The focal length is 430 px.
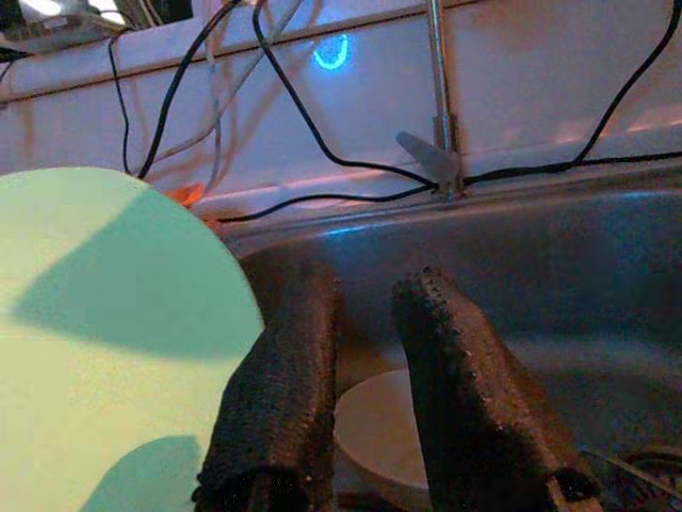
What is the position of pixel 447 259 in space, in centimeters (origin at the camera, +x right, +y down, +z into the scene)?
(10.7, 0.7, 42.7)

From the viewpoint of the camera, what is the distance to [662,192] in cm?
36.5

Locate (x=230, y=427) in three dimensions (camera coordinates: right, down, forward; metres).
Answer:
(-0.015, 0.025, 0.061)

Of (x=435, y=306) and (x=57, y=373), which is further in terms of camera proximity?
(x=57, y=373)

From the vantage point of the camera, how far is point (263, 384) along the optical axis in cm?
6.3

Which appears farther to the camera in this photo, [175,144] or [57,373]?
[175,144]

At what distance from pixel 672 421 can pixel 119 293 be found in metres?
0.433

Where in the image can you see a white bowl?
(378, 444)

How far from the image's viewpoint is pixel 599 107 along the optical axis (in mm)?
458

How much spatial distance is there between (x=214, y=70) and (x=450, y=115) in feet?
0.878

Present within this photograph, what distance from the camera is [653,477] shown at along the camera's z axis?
329 millimetres

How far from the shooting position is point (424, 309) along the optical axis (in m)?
0.081

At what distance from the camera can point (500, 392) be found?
62mm

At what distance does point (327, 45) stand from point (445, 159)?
7.44 inches

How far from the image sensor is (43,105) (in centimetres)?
53.6

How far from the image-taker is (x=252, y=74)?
0.496 metres

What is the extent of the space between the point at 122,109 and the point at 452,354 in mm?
567

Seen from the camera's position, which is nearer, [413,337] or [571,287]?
[413,337]
